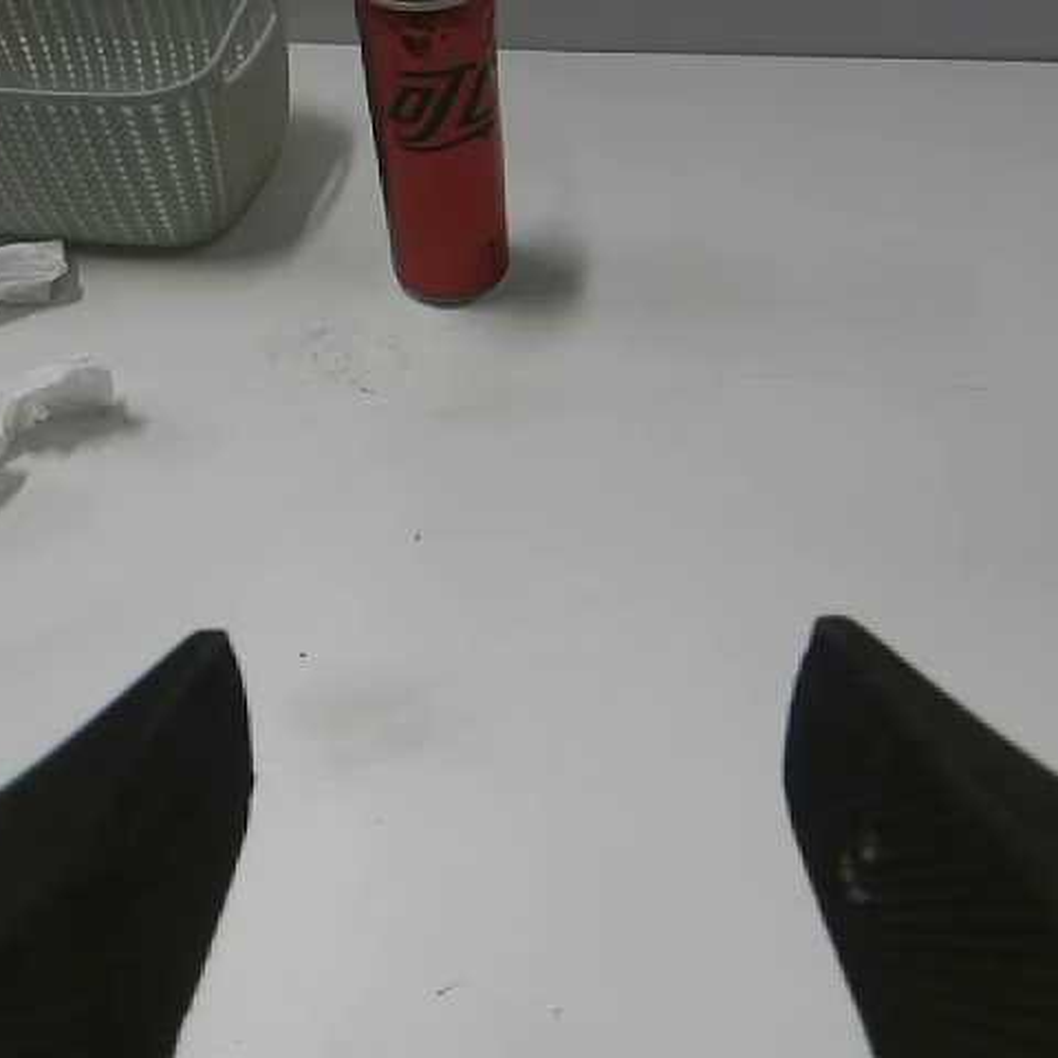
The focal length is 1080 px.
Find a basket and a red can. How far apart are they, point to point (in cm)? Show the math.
Basket: pixel (67, 122), depth ≈ 48.0 cm
Red can: pixel (430, 144), depth ≈ 46.3 cm
Offset in the image plane ≈ 16.2 cm
Depth offset = 48.0 - 46.3 = 1.7 cm
Total distance = √(offset in the image plane² + depth offset²) = √(16.2² + 1.7²) = 16.3 cm
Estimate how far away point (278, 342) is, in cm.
51.2
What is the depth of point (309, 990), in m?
0.32
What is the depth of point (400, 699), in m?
0.38
